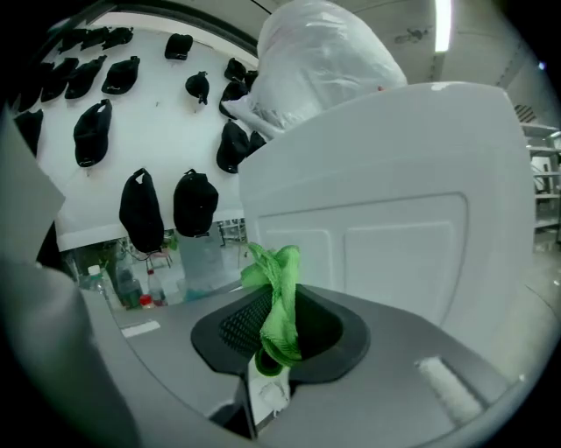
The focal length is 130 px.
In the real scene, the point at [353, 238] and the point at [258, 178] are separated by 107 millimetres, point to point.
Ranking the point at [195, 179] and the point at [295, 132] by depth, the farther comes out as the point at [195, 179].
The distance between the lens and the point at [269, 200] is 128 millimetres.
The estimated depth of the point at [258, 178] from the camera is 135 millimetres.
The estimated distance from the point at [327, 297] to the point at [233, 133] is 655 millimetres.
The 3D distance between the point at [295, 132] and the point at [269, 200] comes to 66 millimetres.
